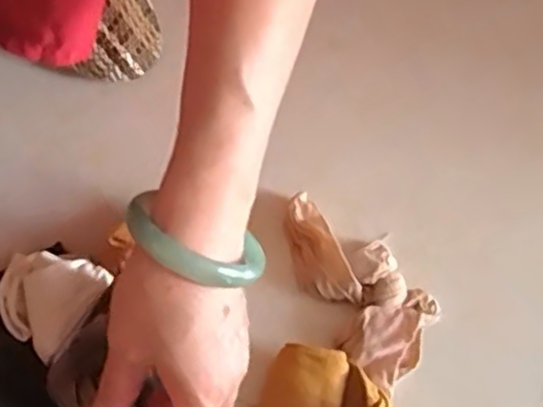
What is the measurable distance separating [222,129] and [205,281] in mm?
64

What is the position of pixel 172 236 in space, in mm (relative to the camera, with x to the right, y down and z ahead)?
(-41, 14, 295)

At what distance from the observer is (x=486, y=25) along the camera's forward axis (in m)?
0.516

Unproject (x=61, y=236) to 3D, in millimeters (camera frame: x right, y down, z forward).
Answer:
(-137, 22, 461)

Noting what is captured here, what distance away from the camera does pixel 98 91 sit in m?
0.490

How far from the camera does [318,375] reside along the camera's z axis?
410 mm

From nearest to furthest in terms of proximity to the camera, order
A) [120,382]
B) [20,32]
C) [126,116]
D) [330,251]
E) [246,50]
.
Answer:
[246,50] < [120,382] < [20,32] < [330,251] < [126,116]

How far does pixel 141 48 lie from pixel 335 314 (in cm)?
21.7

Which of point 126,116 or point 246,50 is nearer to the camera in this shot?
point 246,50

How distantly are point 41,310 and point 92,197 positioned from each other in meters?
0.093

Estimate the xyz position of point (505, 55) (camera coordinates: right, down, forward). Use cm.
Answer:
(16.5, -10.4, 51.2)

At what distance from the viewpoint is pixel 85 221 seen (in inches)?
18.25

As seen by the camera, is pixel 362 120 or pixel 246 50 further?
pixel 362 120

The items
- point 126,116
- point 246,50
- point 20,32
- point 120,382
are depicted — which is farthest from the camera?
point 126,116

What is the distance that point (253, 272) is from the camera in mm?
317

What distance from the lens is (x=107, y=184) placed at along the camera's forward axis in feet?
1.549

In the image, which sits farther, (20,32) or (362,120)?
(362,120)

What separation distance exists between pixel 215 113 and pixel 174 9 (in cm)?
27.1

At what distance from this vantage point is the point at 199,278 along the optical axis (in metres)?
0.299

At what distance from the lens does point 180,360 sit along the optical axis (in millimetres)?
308

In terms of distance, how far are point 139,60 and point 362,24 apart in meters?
0.160

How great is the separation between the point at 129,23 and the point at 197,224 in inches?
9.09

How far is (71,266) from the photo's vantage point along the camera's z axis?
1.335ft
